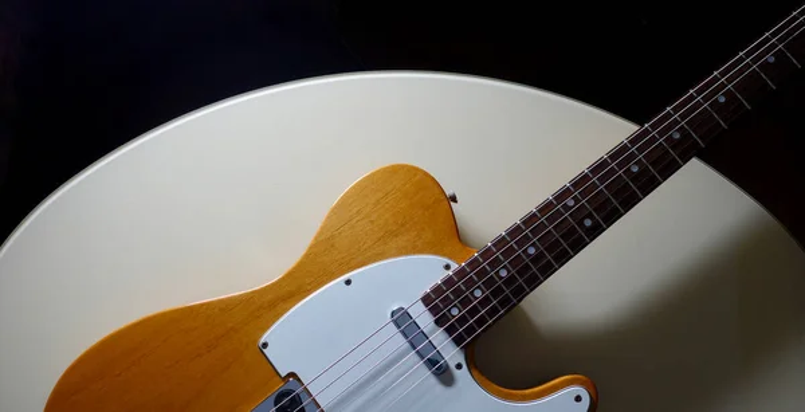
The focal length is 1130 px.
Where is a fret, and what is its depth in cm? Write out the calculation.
Location: (530, 248)
Opposite edges: (510, 227), (550, 271)
Apparent size = √((550 − 510)² + (271 − 227)²) = 59 px
Real size ≈ 5.2 cm
Distance = focal length × real size ÷ apparent size = 1130 × 5.2 ÷ 59 = 99.6 cm
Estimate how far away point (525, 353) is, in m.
1.043
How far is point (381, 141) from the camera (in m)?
1.102
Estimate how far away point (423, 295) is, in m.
0.977
